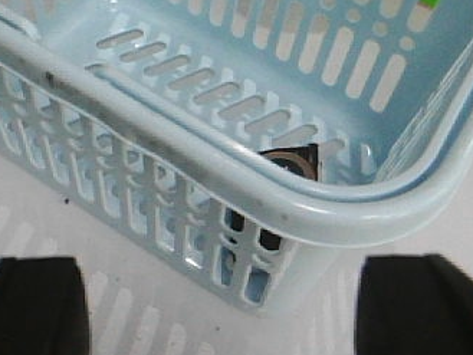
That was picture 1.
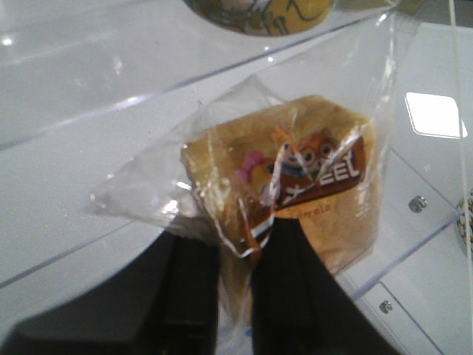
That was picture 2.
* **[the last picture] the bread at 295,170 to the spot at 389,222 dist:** 24.3 centimeters
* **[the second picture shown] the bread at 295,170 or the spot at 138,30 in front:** the bread at 295,170
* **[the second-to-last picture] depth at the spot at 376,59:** 45.6 centimeters
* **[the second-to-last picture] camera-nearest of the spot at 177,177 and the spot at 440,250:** the spot at 177,177
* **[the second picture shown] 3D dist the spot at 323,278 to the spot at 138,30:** 42.6 centimeters
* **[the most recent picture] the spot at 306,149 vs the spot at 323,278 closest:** the spot at 323,278
